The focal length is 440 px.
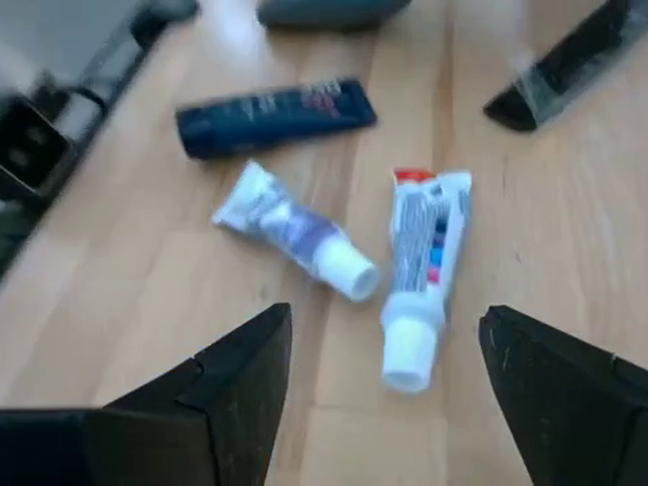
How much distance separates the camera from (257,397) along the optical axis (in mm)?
78

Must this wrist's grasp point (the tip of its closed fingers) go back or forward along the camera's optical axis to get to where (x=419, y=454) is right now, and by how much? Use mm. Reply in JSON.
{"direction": "forward", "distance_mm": 27}

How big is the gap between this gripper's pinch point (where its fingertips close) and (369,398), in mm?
53

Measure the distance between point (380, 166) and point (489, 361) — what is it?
0.129 m

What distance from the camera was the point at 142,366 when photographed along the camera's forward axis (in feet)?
0.598

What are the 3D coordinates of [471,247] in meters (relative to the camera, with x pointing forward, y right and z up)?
(0.173, 0.059, -0.002)

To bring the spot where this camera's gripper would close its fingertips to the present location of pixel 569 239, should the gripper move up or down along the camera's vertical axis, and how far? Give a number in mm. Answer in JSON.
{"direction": "up", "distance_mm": 21}

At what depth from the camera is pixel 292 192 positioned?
0.712ft

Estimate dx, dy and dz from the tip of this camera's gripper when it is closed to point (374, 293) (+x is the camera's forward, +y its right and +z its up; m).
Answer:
(0.064, 0.005, 0.000)

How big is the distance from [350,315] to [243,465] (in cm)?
9.9

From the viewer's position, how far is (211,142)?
229 millimetres

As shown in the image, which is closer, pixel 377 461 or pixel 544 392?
pixel 544 392

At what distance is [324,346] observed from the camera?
16.5 centimetres

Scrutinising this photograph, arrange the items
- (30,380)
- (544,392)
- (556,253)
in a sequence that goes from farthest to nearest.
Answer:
(30,380)
(556,253)
(544,392)

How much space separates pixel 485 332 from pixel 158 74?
0.306 metres

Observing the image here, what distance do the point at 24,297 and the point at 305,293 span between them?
149 mm

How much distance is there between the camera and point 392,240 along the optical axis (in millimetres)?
182

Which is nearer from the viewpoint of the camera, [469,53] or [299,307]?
[299,307]

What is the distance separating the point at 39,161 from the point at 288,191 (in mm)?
152

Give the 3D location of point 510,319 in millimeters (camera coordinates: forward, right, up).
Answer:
(93, 40, -16)

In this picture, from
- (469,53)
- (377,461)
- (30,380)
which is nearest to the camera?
(377,461)

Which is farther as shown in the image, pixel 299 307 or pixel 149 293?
pixel 149 293

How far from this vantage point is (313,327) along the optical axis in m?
0.171

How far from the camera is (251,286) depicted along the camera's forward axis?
7.50 inches

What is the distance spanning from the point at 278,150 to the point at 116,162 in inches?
4.19

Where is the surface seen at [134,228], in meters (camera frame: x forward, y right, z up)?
(0.233, -0.098, 0.007)

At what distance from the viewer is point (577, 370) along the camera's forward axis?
6.8 centimetres
